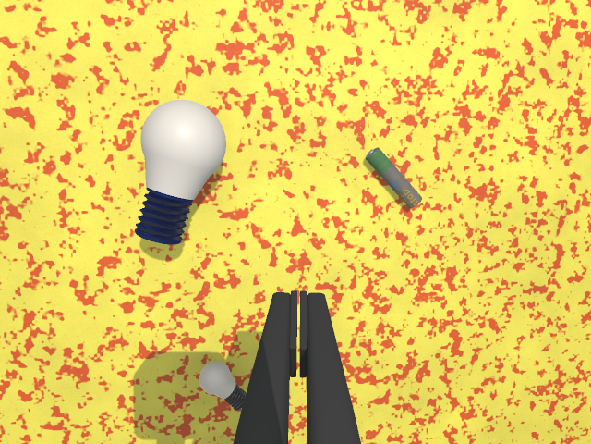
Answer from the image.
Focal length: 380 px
which nearer the bulb at [176, 166] vs the battery at [393, 178]: The bulb.
the spot at [283, 239] distance from viewpoint: 24.0 cm.
depth at the spot at [517, 224]: 26.1 cm.
the spot at [122, 260] z distance from camera: 22.9 cm.
the spot at [229, 67] depth estimate: 22.1 cm.
the spot at [194, 195] depth value: 20.3 cm.
